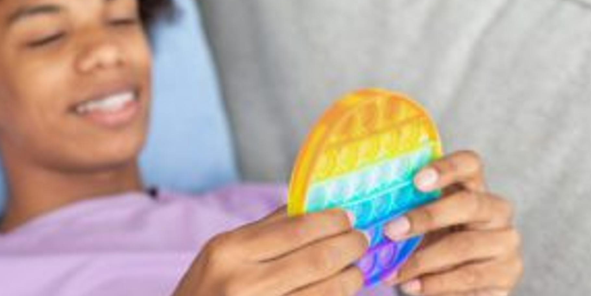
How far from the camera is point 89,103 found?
138 centimetres

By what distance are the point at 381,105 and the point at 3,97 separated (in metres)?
0.62

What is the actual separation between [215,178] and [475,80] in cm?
44

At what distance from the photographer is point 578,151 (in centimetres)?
130

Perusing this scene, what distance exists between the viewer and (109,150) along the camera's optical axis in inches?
54.2

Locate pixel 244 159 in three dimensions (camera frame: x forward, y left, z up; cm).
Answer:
(176, 7, -2)

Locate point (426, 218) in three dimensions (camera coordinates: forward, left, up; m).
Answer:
(0.98, -0.11, -0.06)

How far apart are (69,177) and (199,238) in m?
0.19

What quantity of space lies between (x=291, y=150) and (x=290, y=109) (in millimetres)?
58

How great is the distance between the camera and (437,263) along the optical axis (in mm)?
1011

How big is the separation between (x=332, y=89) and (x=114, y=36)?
0.33 m

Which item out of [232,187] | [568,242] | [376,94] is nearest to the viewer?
[376,94]

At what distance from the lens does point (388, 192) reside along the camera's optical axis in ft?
3.18

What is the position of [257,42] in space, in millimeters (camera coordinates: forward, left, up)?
(1719, 54, 151)

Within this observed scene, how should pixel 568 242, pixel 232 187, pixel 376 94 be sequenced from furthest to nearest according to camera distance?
pixel 232 187
pixel 568 242
pixel 376 94

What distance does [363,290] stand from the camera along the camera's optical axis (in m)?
1.37

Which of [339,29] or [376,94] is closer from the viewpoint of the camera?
[376,94]

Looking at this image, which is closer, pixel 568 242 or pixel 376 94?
pixel 376 94

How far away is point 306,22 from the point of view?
1.64m

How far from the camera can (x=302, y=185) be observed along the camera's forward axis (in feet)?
2.90

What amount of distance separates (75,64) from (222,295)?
59cm

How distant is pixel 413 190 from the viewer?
3.28 ft

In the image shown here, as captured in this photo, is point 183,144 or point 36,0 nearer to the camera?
point 36,0
